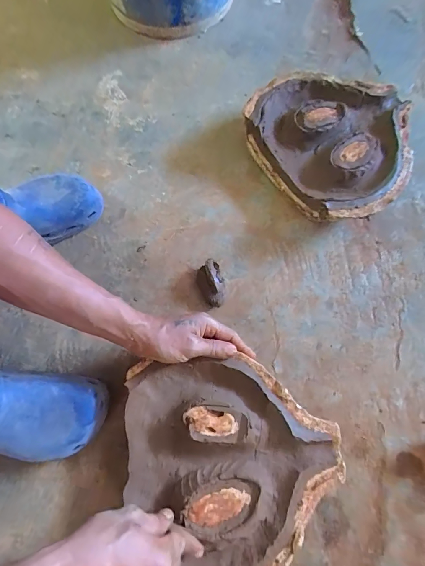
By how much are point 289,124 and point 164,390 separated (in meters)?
0.46

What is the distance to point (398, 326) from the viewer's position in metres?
0.47

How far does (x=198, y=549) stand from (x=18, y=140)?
0.71m

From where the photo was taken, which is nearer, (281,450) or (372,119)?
(281,450)

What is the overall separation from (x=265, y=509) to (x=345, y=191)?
17.85 inches

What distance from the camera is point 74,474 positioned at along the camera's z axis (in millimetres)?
434

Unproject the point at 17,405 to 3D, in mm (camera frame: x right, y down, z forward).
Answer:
(-245, 154, 392)

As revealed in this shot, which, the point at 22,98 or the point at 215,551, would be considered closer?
the point at 215,551

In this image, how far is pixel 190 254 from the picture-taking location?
0.51 m

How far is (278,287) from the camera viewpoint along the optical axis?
49.5 cm

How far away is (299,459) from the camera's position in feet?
1.27

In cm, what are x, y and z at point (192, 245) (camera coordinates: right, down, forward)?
(-3.3, -6.2, 51.7)

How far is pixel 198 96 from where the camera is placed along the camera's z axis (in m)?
0.62

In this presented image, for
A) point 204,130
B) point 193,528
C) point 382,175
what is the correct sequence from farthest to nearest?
point 204,130 → point 382,175 → point 193,528

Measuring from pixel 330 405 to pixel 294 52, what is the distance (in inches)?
25.83

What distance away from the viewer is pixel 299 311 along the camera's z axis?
482 mm

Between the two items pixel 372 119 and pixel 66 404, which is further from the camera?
pixel 372 119

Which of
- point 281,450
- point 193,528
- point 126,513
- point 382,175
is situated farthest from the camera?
point 382,175

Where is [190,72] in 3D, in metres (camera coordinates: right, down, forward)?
(-0.046, -0.431, 0.637)

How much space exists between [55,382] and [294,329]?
346 mm

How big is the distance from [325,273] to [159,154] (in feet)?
1.19

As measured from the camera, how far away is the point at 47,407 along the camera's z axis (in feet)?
1.31

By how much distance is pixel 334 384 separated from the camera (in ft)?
1.49
